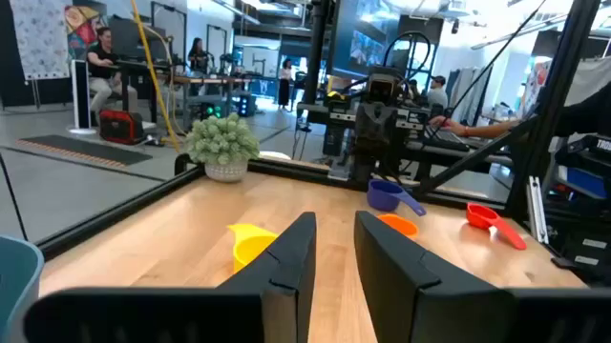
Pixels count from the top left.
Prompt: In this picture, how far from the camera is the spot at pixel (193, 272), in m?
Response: 0.39 metres

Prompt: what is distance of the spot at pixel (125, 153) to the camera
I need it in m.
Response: 3.43 metres

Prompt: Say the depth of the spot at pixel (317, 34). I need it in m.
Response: 1.11 metres

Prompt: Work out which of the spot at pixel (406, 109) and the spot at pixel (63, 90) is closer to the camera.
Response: The spot at pixel (406, 109)

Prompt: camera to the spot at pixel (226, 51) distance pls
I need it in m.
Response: 5.28 metres

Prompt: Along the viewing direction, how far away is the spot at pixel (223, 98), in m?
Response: 5.18 metres

